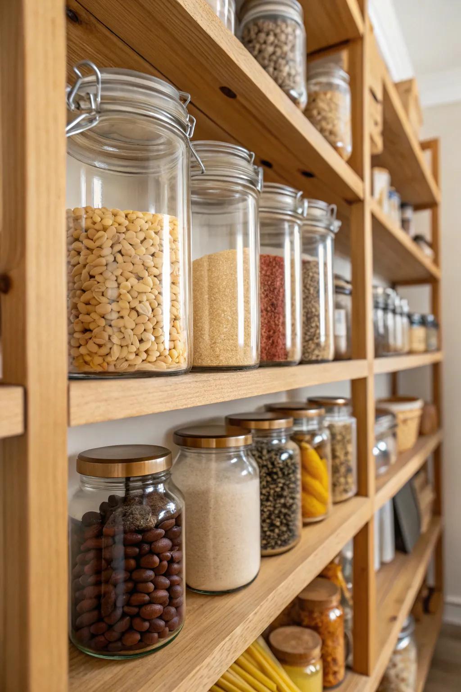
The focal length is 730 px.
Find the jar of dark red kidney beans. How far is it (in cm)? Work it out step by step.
Location: (125, 552)
Endpoints: (125, 656), (127, 446)
Size in pixels = √((127 − 125)² + (656 − 446)²) = 210 px
Actual size ≈ 18.6 cm
Distance = focal length × actual size ÷ size in pixels = 730 × 18.6 ÷ 210 = 64.7 cm
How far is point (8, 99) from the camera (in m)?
0.512
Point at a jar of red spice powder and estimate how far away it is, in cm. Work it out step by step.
Location: (280, 275)
Endpoints: (278, 184), (280, 364)
Size in pixels = √((280 − 278)² + (364 − 184)²) = 180 px
Actual size ≈ 21.2 cm
Distance = focal length × actual size ÷ size in pixels = 730 × 21.2 ÷ 180 = 86.0 cm
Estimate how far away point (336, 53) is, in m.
1.085
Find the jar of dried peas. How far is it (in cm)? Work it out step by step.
Location: (127, 223)
Endpoints: (124, 71), (130, 375)
Size in pixels = √((130 − 124)² + (375 − 71)²) = 304 px
Actual size ≈ 25.9 cm
Distance = focal length × actual size ÷ size in pixels = 730 × 25.9 ÷ 304 = 62.2 cm
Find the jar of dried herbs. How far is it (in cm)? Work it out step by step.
Location: (274, 478)
Endpoints: (264, 412), (285, 550)
Size in pixels = √((285 − 264)² + (550 − 412)²) = 140 px
Actual size ≈ 16.9 cm
Distance = focal length × actual size ÷ size in pixels = 730 × 16.9 ÷ 140 = 88.1 cm
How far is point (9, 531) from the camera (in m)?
0.516
